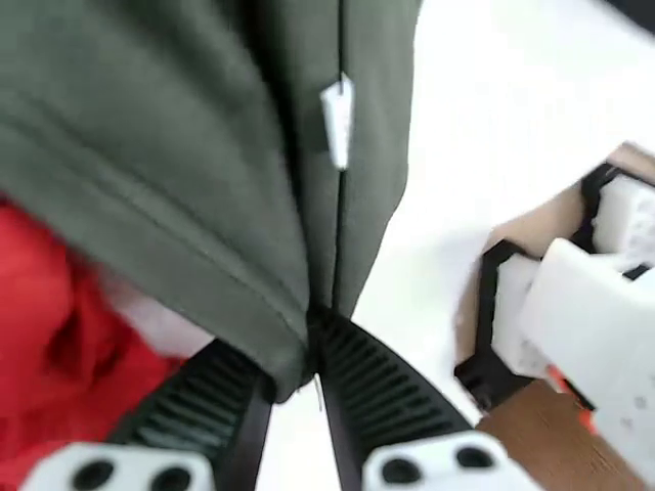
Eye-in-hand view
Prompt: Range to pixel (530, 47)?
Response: 0.168m.

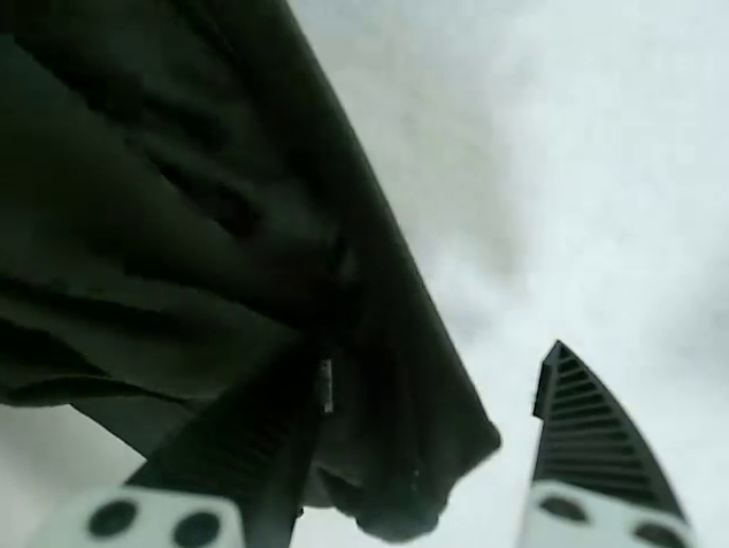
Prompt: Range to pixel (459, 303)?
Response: 0.135m.

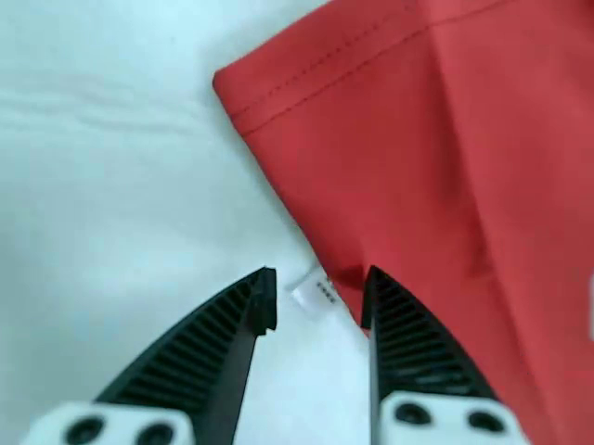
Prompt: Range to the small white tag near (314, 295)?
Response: 0.141m.

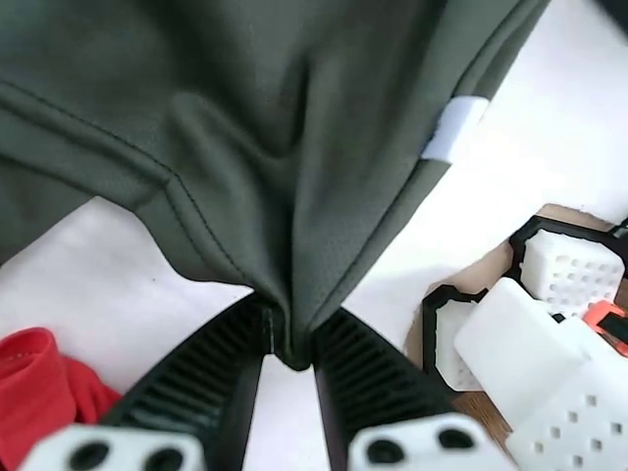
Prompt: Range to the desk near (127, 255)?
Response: 0.168m.

